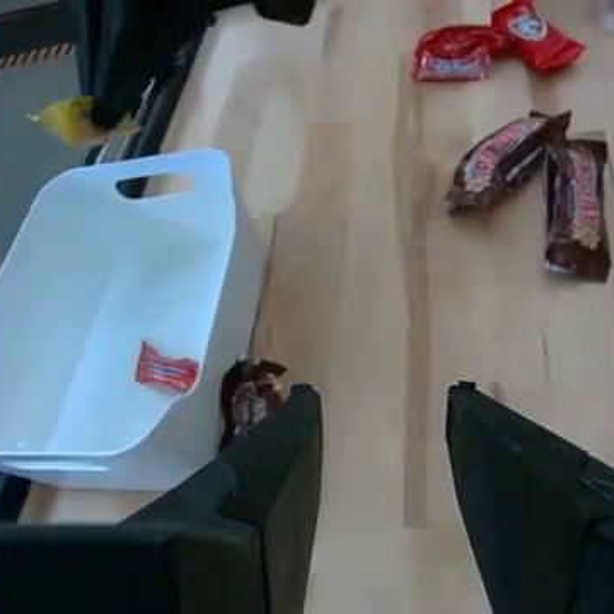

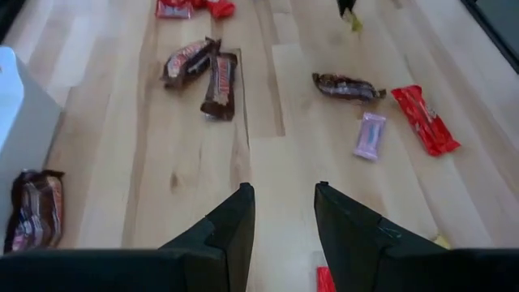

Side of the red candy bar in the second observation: right.
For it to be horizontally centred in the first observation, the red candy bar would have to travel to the right.
